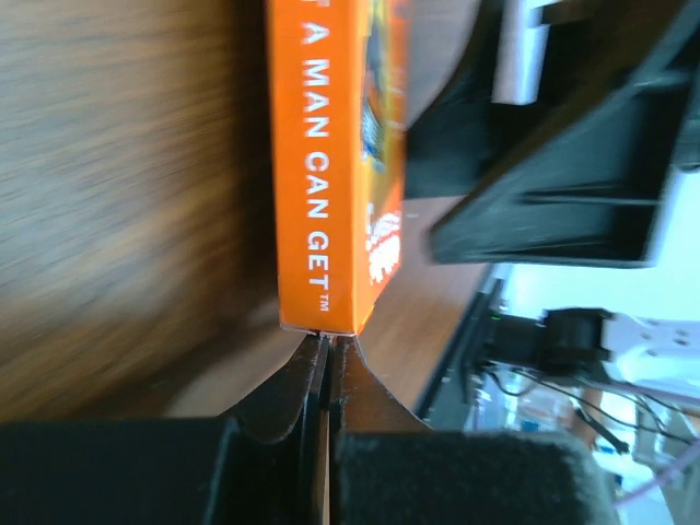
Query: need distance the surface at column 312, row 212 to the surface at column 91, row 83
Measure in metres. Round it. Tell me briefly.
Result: 0.06 m or so.
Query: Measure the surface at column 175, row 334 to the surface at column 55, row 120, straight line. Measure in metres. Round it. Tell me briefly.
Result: About 0.07 m apart.
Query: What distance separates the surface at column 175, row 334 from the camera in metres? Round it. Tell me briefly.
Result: Approximately 0.13 m.
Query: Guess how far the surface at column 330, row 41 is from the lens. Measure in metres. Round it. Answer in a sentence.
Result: That's 0.11 m.
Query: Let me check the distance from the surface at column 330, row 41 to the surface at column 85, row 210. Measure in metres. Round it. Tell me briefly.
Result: approx 0.08 m
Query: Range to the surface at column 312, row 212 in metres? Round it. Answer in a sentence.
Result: It's about 0.12 m away.
